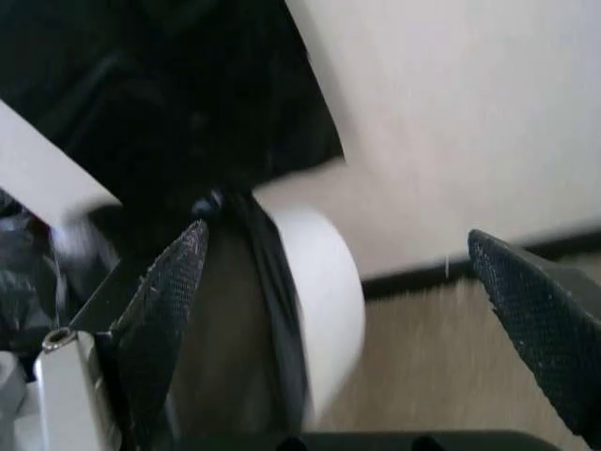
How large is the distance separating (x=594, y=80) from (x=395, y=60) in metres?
0.203

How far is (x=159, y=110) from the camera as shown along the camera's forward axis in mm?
403

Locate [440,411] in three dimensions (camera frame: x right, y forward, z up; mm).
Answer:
(223, 464, -211)

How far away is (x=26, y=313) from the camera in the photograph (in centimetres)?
63.6

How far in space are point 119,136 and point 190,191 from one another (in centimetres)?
11.1

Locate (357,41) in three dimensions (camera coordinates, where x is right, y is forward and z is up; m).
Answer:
(0.067, 0.334, 0.153)

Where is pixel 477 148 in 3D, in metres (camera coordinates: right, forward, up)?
(0.232, 0.387, 0.075)

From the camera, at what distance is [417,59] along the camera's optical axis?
333 mm

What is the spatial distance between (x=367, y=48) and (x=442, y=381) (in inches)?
15.47

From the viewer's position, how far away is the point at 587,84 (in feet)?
1.039

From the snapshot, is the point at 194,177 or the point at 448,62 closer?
the point at 448,62

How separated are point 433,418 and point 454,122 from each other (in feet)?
1.085

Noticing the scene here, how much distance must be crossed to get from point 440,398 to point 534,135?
0.309 metres

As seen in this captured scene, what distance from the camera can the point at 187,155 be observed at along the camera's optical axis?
45.2cm

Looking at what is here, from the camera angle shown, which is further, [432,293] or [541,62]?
[432,293]

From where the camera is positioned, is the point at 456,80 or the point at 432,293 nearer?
the point at 456,80

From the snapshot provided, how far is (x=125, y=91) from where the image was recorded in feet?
1.243

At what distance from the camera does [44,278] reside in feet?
2.222

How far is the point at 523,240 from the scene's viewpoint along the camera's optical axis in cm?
46.7

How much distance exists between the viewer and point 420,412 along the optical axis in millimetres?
479

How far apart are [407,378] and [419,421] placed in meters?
0.054
